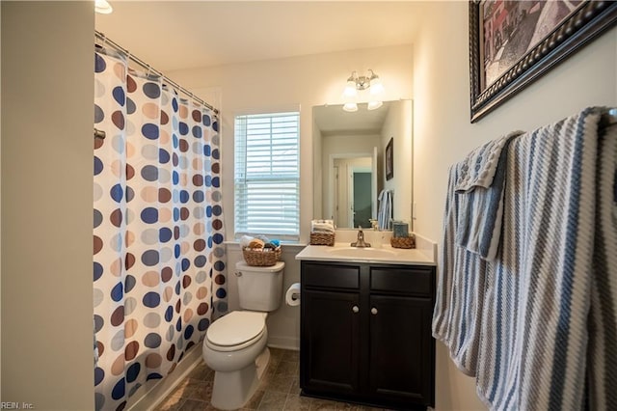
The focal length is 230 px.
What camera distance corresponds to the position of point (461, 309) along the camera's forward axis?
0.75 m

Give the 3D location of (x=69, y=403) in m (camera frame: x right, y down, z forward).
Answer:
(-0.57, 0.47, 0.54)

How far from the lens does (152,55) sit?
197cm

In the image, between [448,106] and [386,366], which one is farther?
[386,366]

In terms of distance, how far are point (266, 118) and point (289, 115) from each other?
0.22m

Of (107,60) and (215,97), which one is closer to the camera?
(107,60)

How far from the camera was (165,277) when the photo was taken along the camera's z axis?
4.66 ft

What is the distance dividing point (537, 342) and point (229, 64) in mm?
2539

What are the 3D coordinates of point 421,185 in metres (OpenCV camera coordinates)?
(0.79, -0.14, 1.60)

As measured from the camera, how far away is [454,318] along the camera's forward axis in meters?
0.78

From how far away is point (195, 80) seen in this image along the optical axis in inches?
85.1

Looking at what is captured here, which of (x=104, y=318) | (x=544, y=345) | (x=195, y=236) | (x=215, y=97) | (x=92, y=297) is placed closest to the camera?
(x=544, y=345)

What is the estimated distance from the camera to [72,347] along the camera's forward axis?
21.6 inches

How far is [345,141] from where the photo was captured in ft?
6.47

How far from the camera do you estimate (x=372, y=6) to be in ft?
4.78

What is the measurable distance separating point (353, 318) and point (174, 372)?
1.33 meters

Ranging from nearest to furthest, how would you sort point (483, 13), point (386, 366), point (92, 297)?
1. point (92, 297)
2. point (483, 13)
3. point (386, 366)

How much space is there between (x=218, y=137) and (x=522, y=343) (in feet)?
7.31

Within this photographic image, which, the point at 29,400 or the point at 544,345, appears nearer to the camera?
the point at 544,345

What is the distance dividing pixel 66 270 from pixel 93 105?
427 millimetres

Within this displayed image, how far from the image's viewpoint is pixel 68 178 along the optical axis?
0.55 m

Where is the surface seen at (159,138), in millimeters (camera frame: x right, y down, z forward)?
(-922, -415, 1416)

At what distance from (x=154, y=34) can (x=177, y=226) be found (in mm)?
1451
